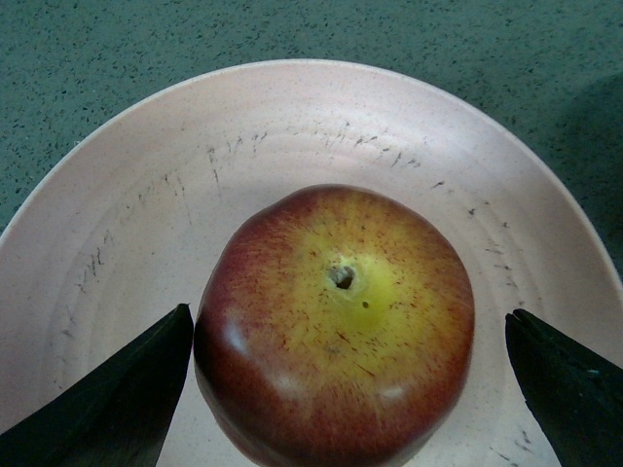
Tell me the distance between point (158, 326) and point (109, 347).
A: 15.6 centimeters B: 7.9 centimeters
B
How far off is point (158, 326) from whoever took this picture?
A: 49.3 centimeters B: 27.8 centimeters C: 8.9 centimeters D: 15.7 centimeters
C
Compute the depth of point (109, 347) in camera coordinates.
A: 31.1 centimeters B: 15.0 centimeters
B
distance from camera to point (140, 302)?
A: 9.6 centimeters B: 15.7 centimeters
B
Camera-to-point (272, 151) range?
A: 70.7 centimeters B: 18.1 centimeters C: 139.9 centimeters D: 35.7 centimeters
B
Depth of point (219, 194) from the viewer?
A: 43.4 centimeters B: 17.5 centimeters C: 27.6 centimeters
B
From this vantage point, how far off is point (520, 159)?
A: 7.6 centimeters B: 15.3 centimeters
B
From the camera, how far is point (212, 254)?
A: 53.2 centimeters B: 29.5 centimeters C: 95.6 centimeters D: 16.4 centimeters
D
